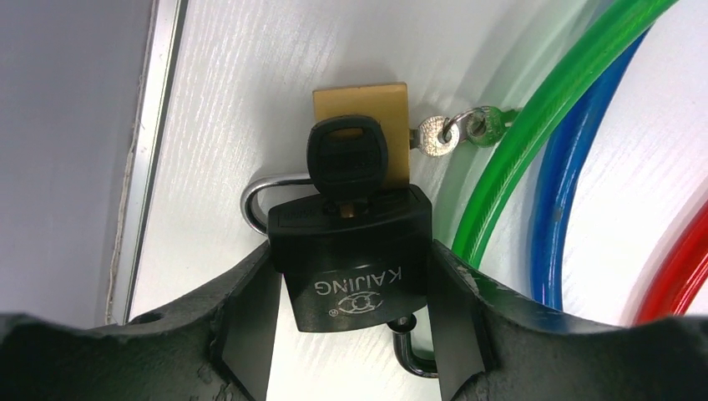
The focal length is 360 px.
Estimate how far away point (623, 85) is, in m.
0.126
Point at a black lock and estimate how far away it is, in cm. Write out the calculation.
Pixel: (350, 261)
Endpoints: (275, 268), (426, 253)
Size in pixels = sqrt((426 - 275)**2 + (268 - 253)**2) = 152 px
Physical size ~ 5.3 cm
Distance = focal length * physical size / size in pixels = 360 * 5.3 / 152 = 12.6 cm
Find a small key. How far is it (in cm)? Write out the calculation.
Pixel: (347, 150)
Endpoints: (340, 116), (354, 199)
Size in pixels = sqrt((354 - 340)**2 + (199 - 116)**2) = 84 px
Physical size ~ 2.7 cm
Distance = focal length * physical size / size in pixels = 360 * 2.7 / 84 = 11.6 cm
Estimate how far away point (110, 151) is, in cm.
14.0
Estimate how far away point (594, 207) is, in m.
0.145
